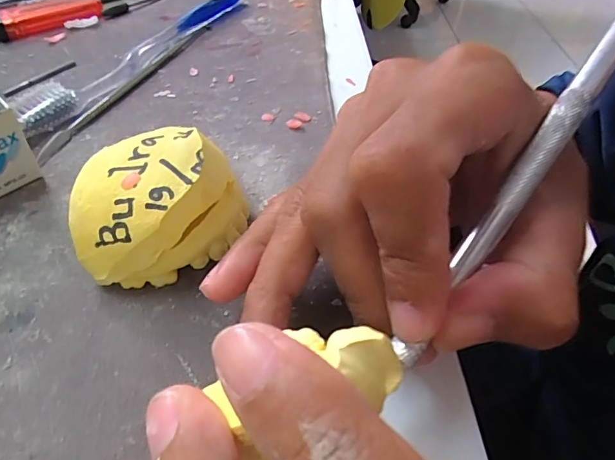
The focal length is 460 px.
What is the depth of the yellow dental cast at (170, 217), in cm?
16.4
